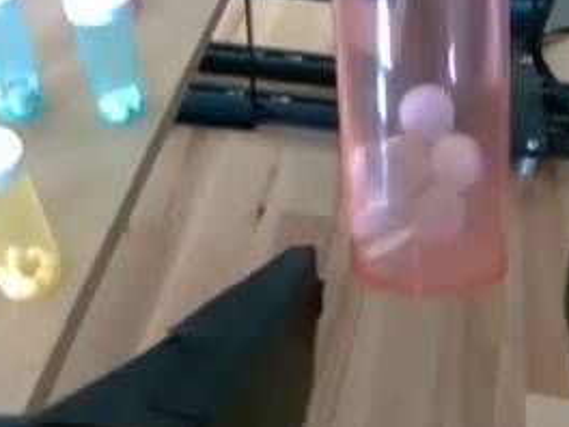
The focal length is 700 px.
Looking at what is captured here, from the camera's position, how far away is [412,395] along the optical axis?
39.4 cm

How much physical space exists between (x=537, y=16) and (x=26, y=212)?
352 millimetres

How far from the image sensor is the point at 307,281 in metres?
0.094

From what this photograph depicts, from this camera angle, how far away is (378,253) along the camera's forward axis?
0.094 meters

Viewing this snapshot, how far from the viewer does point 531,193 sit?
49.4cm

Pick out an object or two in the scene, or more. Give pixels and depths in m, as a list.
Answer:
- red-pink medicine bottle (421, 70): 0.084 m

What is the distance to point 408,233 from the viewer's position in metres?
0.091

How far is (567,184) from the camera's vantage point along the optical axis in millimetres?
497

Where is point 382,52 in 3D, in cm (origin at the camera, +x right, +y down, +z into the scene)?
(1.2, -2.0, 8.5)

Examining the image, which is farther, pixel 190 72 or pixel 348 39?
pixel 190 72

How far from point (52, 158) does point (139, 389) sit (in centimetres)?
27.0

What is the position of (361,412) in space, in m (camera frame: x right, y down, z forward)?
(0.043, 0.109, 0.390)

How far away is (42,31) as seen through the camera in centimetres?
38.7

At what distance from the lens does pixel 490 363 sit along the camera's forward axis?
40.4 cm

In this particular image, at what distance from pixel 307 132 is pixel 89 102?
0.767 feet

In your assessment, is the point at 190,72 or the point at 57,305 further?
the point at 190,72
